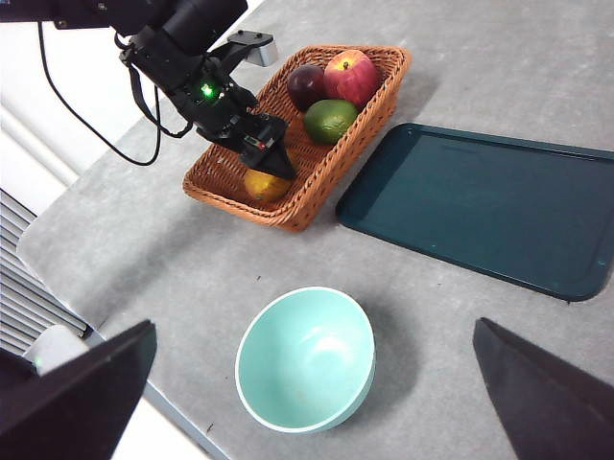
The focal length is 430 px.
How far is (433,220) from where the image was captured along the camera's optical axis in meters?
0.44

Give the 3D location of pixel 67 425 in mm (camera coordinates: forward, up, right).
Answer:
(86, -39, -49)

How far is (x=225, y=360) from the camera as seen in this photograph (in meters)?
0.44

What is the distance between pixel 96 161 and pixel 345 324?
2.026 ft

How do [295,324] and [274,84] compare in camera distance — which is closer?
[295,324]

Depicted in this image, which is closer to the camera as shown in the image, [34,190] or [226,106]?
[226,106]

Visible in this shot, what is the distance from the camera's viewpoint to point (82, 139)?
1407 millimetres

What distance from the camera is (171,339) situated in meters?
0.48

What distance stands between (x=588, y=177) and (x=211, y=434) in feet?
1.39

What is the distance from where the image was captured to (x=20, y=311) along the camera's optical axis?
1.42 metres

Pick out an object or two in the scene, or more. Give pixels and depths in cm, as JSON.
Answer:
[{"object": "mint-green bowl", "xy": [305, 359], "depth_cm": 40.8}, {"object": "wicker basket", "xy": [316, 182], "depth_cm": 45.5}, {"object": "dark tray", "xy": [480, 207], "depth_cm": 43.2}, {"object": "grey desk", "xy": [451, 316], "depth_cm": 38.1}]

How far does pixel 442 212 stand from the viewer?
1.456ft

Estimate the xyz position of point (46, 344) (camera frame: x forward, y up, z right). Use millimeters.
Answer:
(547, -146, -338)

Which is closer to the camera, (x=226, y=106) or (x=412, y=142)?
(x=226, y=106)

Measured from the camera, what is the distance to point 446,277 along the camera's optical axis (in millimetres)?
405

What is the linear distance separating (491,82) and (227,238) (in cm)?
38.0

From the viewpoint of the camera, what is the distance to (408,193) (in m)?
0.48

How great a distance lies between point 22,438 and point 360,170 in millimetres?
481
